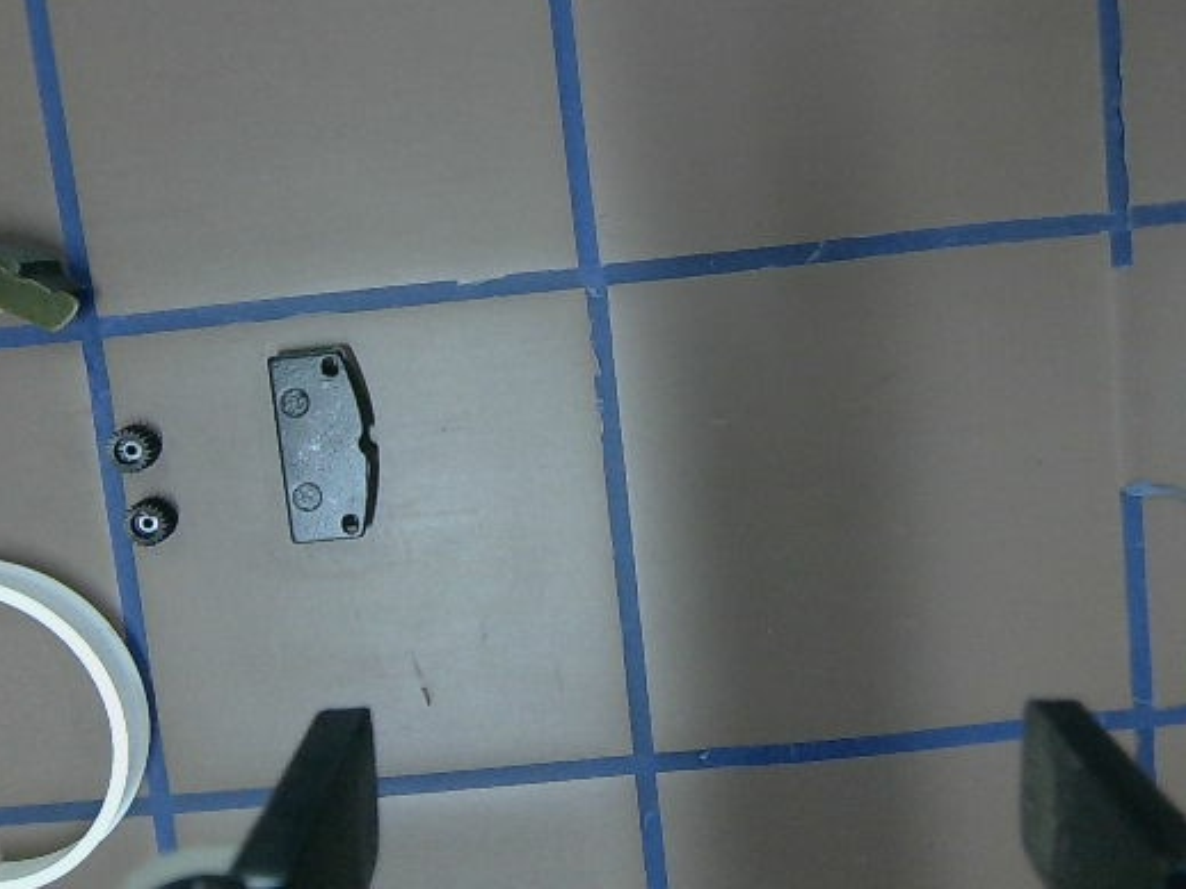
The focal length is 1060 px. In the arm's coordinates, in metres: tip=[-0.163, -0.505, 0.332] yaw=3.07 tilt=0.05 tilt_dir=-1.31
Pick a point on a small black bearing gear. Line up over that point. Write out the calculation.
Small black bearing gear: at (149, 517)
Going straight down, the gripper lands at: (655, 421)
Gap right in the picture ≈ -0.241 m
Gap up in the picture ≈ -0.040 m
Picture right, in the arm's axes = (cos(yaw), sin(yaw)) = (cos(3.07), sin(3.07)) = (-0.997, 0.072)
Picture up, in the arm's axes = (-sin(yaw), cos(yaw)) = (-0.072, -0.997)
Move = gap right × picture right + gap up × picture up = -0.241 × (-0.997, 0.072) + (-0.040) × (-0.072, -0.997) = (0.243, 0.023) m
Goal = tip + move = (-0.163, -0.505) + (0.243, 0.023) = (0.080, -0.482) m
Distance to move = √(0.243² + 0.023²) = 0.244 m
Lined up before the move (within 0.02 m)? 0.244 ≥ 0.02, so no
